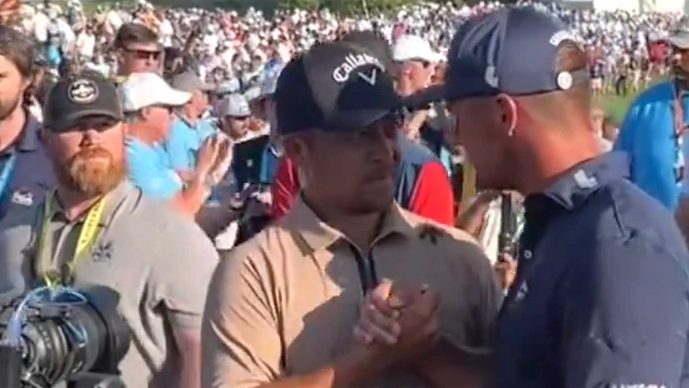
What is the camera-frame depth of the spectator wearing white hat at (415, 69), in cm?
857.8
